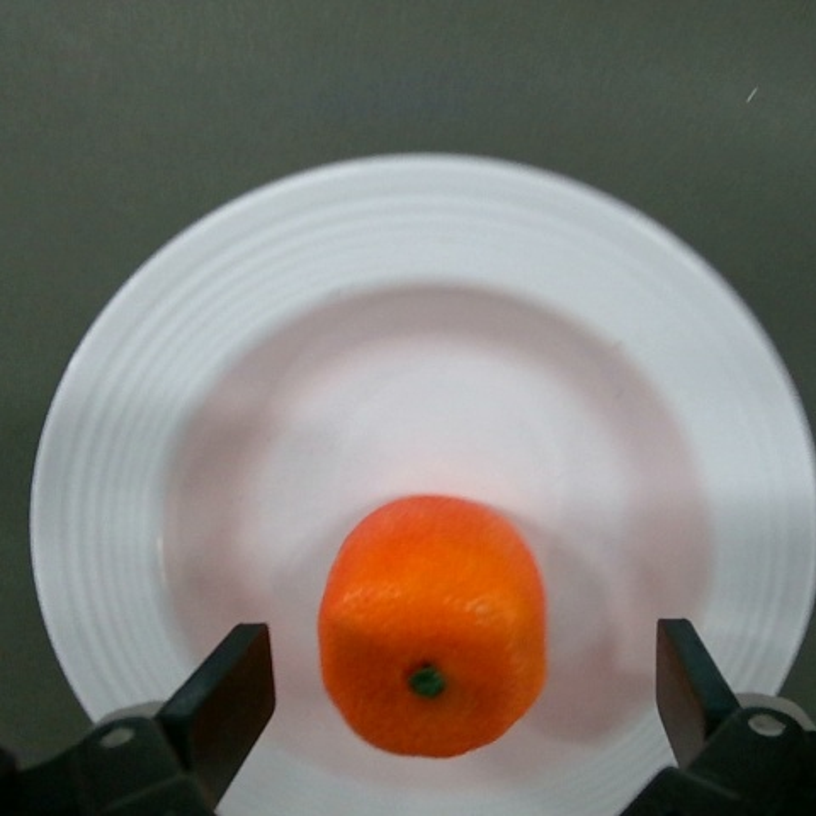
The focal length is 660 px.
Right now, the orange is 1.7 cm from the gripper tips.
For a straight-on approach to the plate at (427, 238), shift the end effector 1.1 cm to the left and 10.7 cm up.
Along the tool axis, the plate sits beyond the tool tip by 1.8 cm.
